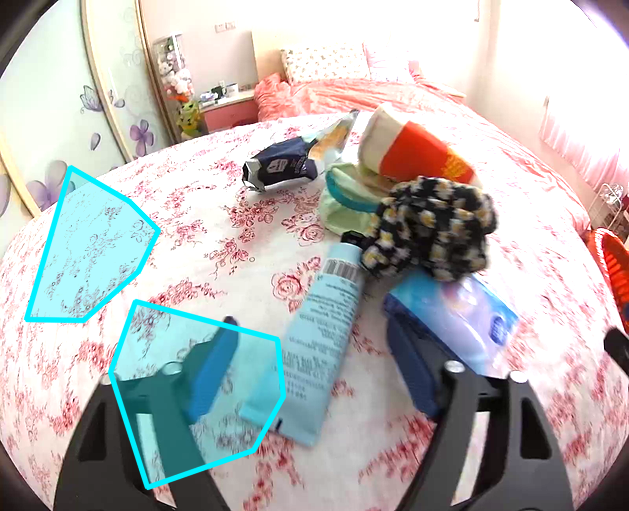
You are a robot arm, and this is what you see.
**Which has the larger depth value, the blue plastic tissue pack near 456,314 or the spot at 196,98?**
Probably the spot at 196,98.

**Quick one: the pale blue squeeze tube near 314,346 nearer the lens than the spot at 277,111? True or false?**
true

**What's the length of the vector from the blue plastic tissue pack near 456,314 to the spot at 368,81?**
Roughly 1.976 meters.

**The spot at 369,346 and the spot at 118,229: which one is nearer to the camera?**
The closer one is the spot at 369,346.

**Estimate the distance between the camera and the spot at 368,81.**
Roughly 1.477 meters.

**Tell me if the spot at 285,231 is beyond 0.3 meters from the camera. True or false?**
false

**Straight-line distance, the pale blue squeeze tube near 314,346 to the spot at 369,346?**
Roughly 0.032 meters in a straight line.

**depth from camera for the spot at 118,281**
I'd say 0.153 meters.

